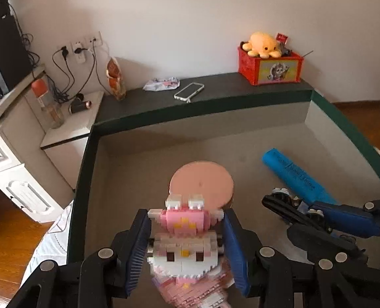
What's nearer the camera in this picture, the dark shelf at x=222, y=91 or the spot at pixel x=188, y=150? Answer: the spot at pixel x=188, y=150
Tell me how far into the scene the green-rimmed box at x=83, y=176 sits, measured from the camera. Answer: 6.3 inches
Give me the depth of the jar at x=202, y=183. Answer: 5.4 inches
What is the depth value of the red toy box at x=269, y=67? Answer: 36.3 inches
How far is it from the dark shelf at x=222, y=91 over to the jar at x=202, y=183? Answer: 35.5 inches
